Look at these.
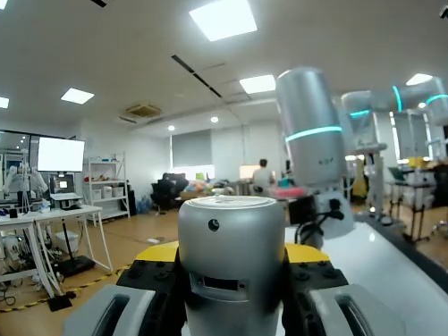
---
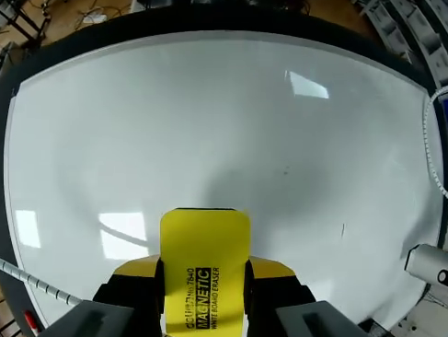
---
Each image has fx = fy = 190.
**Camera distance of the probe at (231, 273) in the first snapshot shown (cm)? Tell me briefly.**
Its depth is about 7 cm.

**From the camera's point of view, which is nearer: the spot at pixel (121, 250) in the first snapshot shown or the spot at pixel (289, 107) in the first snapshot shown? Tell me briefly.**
Going with the spot at pixel (289, 107) in the first snapshot shown.

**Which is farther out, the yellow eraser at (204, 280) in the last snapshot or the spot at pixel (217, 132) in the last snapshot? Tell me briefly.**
The spot at pixel (217, 132) in the last snapshot, it's more distant.

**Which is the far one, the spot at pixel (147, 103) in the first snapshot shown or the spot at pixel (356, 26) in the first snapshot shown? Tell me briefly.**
The spot at pixel (147, 103) in the first snapshot shown is the farther one.

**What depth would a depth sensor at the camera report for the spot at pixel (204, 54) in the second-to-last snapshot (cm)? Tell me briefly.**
Around 229 cm.

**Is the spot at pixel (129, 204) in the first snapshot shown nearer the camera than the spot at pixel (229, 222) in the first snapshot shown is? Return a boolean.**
false

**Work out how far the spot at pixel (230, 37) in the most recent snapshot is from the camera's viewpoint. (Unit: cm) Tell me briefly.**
Depth: 19 cm.

